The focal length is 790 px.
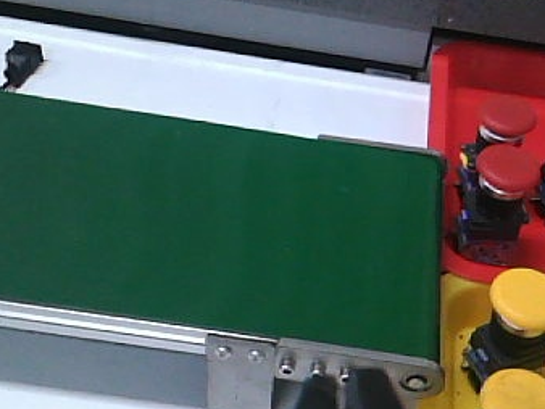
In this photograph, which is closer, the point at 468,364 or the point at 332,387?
the point at 332,387

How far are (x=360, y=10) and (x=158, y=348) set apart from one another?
327 millimetres

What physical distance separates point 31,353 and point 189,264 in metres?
0.111

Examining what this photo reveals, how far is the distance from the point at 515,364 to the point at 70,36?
1.458 feet

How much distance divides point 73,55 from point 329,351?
37.6 centimetres

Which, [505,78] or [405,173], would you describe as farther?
[505,78]

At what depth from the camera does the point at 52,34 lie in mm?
661

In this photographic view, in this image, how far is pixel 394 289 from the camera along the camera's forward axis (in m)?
0.397

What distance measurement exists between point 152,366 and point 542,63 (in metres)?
0.378

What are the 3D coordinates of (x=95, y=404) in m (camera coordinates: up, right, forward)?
(-0.105, -0.092, 0.424)

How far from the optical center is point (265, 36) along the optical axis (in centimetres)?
64.8

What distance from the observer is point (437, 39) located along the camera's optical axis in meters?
0.622

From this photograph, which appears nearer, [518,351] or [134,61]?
[518,351]

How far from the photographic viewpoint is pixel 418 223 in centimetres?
43.1

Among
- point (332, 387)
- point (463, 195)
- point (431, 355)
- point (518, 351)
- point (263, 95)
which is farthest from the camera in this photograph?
point (263, 95)

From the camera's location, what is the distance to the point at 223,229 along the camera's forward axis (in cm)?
42.0

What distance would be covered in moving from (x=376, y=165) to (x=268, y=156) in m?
0.063

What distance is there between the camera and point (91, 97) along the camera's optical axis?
607 millimetres

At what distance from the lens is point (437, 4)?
58.1 centimetres

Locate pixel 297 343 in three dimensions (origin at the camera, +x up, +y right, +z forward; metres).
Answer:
(-0.065, 0.012, 0.371)

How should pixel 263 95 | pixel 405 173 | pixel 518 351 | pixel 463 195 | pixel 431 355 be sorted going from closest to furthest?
pixel 431 355 < pixel 518 351 < pixel 405 173 < pixel 463 195 < pixel 263 95

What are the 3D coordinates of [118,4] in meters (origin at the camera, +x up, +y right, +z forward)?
(0.160, -0.122, 0.652)

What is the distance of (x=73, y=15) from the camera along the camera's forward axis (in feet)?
2.196
